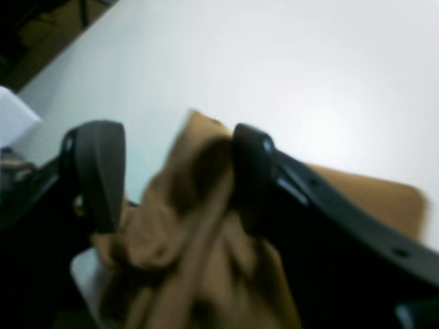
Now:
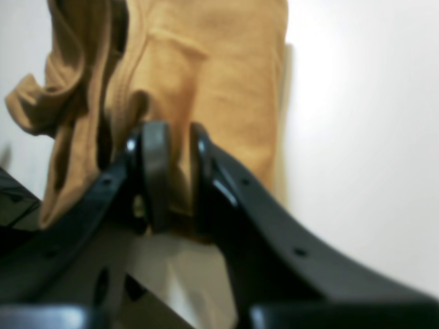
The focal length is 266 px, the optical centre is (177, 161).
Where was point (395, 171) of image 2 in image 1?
out of view
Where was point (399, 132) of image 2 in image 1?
out of view
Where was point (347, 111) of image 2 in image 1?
out of view
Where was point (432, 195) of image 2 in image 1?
out of view
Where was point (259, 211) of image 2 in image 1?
on the gripper
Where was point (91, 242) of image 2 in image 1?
on the gripper
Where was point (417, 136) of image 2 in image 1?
out of view
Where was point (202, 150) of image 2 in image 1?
on the gripper
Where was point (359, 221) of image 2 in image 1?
out of view
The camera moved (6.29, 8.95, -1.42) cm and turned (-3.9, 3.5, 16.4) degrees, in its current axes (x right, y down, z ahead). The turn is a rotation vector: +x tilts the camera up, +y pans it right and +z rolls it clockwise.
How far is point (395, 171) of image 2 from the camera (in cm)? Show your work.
Same point in image 1: out of view, so can't triangulate
Depth: about 14.1 cm
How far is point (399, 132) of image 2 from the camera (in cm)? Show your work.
Same point in image 1: out of view, so can't triangulate
Depth: about 14.5 cm
